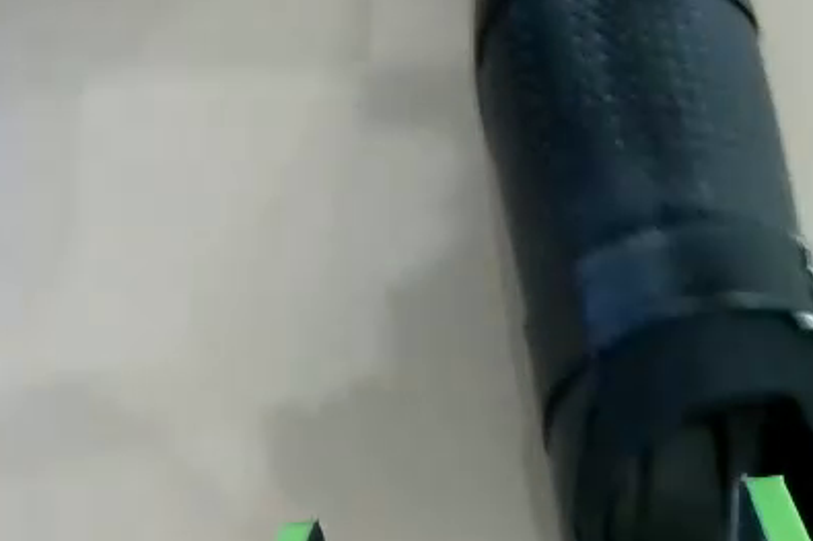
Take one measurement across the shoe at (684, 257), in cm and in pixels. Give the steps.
True span ≈ 6.8 cm
Opposite edges: (521, 288), (802, 236)
Span in the image = sqrt((802 - 521)^2 + (288 - 236)^2) = 286 px
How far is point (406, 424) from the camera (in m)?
0.233
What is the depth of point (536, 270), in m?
0.175
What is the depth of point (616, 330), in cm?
15.2
